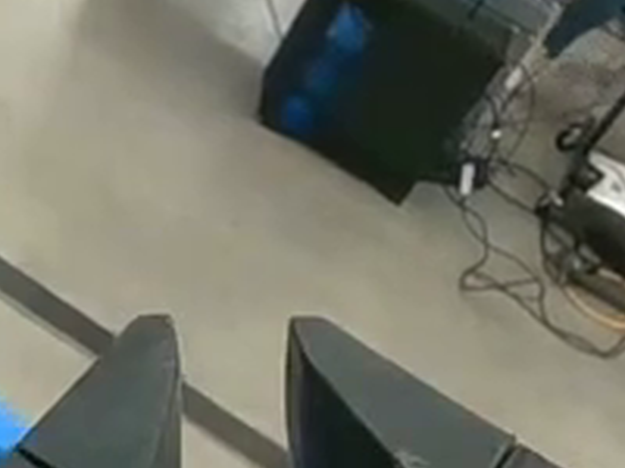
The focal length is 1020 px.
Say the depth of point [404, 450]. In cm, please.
7.8 centimetres
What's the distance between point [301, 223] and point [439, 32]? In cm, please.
58.2 centimetres
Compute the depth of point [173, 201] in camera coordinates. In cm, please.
236.7 centimetres
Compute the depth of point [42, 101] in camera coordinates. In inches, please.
94.8 inches
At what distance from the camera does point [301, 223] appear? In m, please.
2.556 metres
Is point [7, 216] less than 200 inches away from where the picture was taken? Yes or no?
yes
